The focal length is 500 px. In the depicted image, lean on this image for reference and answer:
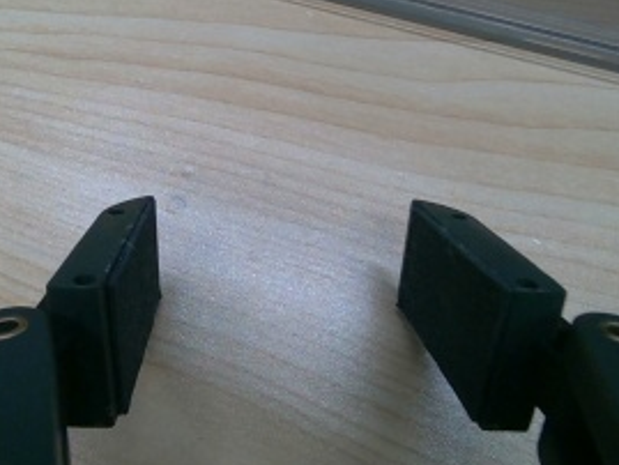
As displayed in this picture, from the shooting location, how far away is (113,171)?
0.122 m

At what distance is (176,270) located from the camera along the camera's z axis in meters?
0.113

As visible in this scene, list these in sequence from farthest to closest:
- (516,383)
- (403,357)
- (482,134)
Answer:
(482,134)
(403,357)
(516,383)

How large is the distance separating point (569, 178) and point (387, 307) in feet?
0.209

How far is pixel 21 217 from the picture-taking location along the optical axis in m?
0.113

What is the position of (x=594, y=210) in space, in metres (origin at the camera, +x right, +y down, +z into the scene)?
(0.071, -0.006, 0.137)

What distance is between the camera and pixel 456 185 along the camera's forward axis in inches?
5.31

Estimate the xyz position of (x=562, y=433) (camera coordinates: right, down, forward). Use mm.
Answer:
(33, 26, 71)

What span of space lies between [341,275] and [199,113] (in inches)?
2.31

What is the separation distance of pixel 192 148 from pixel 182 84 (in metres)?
0.023

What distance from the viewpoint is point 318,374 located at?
108 mm

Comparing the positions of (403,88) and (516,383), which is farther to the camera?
(403,88)

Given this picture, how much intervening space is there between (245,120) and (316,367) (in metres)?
0.068

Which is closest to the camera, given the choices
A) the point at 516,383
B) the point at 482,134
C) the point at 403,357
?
the point at 516,383

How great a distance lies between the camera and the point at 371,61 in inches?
5.97

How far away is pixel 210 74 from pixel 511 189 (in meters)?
0.087

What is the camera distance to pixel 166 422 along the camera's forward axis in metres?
0.098

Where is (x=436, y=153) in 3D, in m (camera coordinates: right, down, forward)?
(0.033, -0.021, 0.139)

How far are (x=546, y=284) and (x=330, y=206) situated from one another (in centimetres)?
6.2

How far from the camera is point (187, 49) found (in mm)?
144

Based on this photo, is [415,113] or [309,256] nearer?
[309,256]

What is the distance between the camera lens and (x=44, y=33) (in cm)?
14.0
